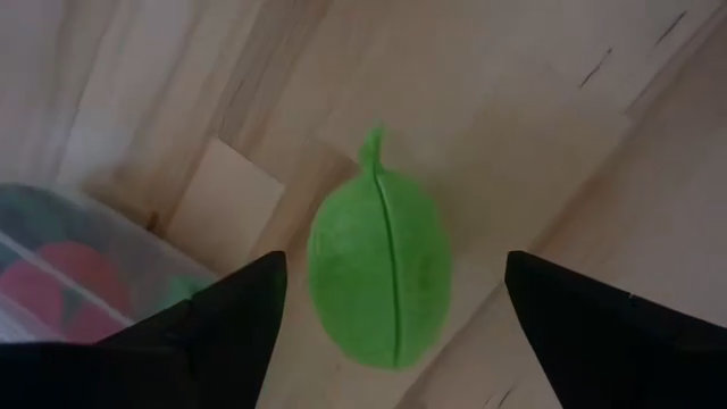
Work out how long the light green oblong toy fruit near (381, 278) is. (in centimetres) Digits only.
8.5
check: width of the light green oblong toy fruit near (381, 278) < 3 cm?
No
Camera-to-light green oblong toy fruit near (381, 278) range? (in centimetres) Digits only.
11.7
